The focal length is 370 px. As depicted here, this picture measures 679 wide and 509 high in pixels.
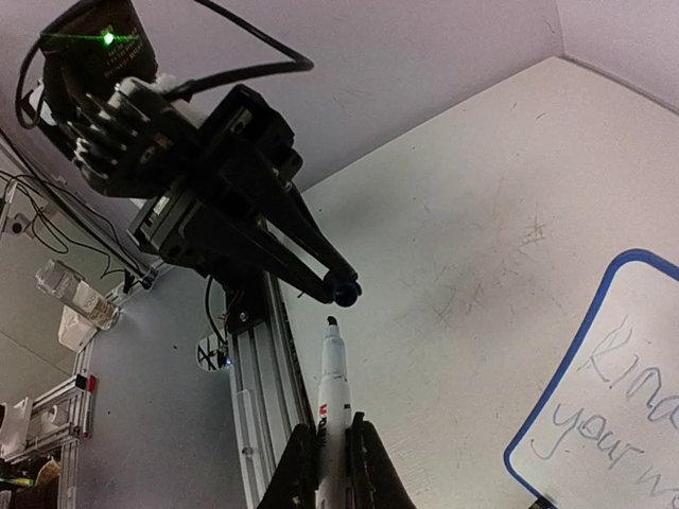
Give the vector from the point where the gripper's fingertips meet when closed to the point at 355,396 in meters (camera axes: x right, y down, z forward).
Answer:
(0.025, 0.107, 0.297)

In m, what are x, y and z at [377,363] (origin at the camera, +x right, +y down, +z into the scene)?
(0.052, 0.123, 0.405)

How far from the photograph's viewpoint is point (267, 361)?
465 millimetres

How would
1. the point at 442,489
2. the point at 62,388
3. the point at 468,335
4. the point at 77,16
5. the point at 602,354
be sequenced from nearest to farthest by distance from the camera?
1. the point at 77,16
2. the point at 602,354
3. the point at 442,489
4. the point at 468,335
5. the point at 62,388

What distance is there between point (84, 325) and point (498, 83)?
1066 mm

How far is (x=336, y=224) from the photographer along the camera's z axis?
1.934 feet

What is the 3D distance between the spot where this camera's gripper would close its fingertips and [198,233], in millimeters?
113

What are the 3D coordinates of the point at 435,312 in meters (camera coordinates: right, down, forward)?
(0.121, 0.066, 0.410)

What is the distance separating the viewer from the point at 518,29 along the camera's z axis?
1.933ft

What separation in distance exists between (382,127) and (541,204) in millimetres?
344

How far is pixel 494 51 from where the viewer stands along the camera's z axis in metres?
0.61

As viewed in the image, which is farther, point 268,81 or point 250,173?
point 268,81

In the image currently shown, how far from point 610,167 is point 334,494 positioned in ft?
1.76

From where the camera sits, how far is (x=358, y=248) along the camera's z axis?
1.745 ft

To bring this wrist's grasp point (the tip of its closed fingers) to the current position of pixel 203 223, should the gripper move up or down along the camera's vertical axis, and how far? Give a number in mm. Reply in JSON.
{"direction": "up", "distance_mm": 66}

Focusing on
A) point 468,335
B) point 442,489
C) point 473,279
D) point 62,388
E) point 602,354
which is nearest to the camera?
point 602,354

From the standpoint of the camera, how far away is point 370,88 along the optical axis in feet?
2.01

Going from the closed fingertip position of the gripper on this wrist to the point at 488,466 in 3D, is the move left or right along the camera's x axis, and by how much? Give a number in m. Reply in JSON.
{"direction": "right", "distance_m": 0.143}

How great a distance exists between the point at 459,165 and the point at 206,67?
1.446ft

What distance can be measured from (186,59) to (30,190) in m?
0.42

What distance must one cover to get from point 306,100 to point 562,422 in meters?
0.59

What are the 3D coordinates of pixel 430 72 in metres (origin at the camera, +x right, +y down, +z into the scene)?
(0.186, -0.344, 0.614)

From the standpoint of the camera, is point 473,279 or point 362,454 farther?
point 473,279

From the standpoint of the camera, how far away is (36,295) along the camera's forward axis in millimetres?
1121

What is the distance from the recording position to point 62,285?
2.109 feet

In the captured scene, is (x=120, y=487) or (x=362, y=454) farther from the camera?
(x=120, y=487)

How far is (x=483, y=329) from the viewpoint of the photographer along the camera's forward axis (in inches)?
14.47
